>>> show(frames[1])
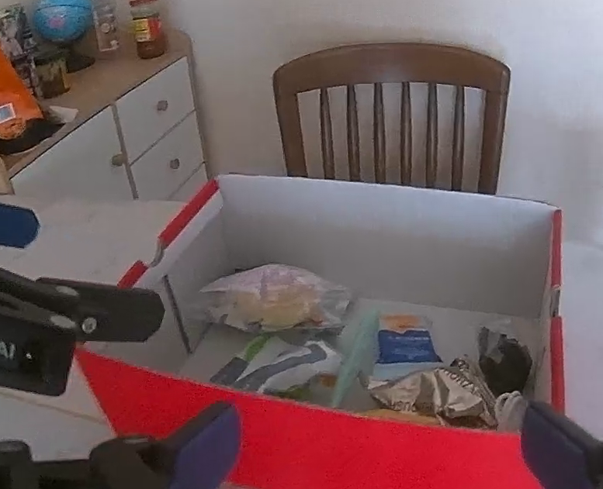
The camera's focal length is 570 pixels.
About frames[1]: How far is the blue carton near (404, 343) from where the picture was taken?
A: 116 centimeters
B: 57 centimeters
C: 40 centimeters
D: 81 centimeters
C: 40 centimeters
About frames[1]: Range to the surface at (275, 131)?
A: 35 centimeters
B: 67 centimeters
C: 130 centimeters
C: 130 centimeters
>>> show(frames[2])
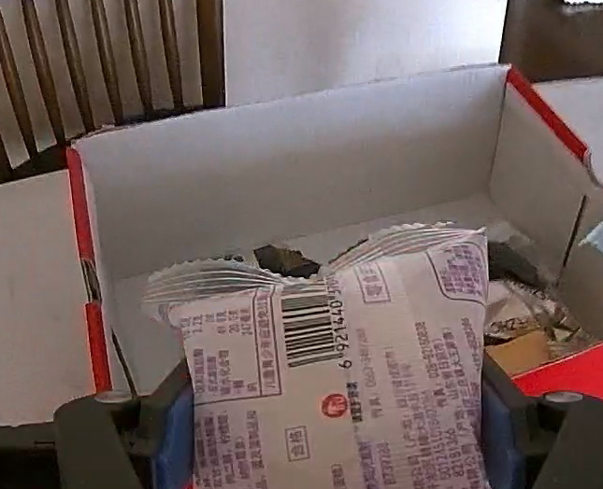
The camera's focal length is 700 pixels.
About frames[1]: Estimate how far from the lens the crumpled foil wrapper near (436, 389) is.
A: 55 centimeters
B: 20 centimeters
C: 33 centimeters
C: 33 centimeters
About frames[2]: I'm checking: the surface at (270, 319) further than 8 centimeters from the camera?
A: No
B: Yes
B: Yes
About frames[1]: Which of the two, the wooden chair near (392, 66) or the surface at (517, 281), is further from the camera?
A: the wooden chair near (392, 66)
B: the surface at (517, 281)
A: the wooden chair near (392, 66)
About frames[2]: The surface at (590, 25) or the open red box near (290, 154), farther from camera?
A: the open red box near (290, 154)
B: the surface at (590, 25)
B: the surface at (590, 25)
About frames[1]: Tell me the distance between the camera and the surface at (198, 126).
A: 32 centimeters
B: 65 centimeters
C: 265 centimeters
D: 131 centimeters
D: 131 centimeters
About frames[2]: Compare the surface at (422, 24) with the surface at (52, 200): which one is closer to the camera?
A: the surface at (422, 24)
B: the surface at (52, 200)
B: the surface at (52, 200)
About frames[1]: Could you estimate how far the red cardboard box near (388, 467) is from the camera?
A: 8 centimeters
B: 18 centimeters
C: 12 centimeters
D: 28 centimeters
D: 28 centimeters
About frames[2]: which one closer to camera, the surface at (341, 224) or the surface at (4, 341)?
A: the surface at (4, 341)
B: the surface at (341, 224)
A: the surface at (4, 341)
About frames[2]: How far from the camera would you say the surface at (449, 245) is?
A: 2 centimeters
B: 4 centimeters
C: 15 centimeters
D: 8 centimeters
C: 15 centimeters
